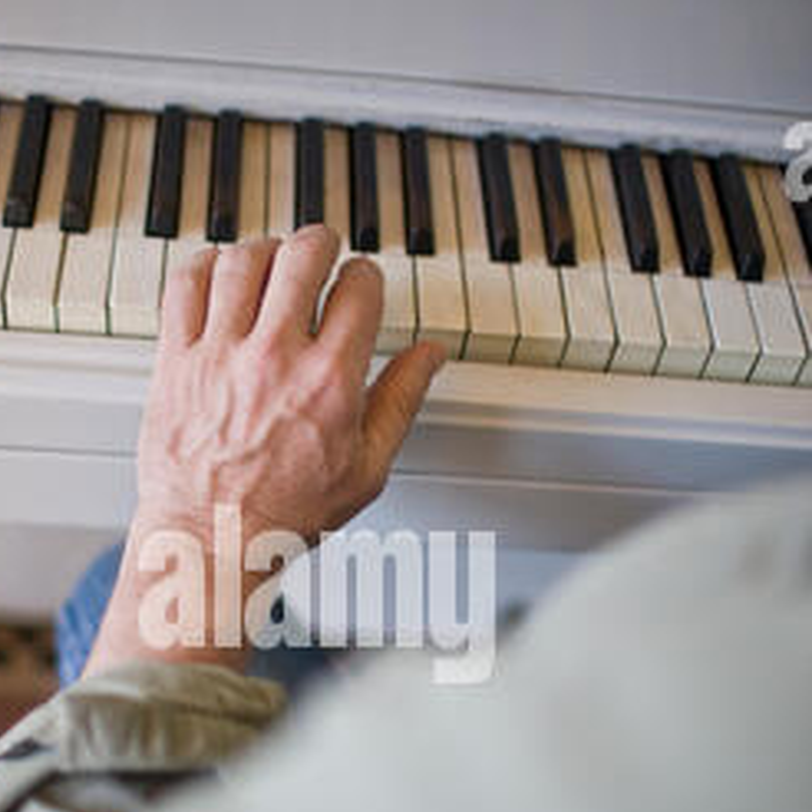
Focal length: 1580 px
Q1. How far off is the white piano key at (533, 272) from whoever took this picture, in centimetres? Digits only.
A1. 92.1

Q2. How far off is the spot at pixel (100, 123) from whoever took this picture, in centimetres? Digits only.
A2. 95.0

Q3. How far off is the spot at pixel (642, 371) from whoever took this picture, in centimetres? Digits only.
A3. 91.7

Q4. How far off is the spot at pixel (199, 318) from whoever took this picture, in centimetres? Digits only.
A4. 83.5

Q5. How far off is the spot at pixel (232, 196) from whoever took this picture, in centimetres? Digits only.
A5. 92.3

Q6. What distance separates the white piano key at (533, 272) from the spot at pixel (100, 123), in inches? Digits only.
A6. 10.8

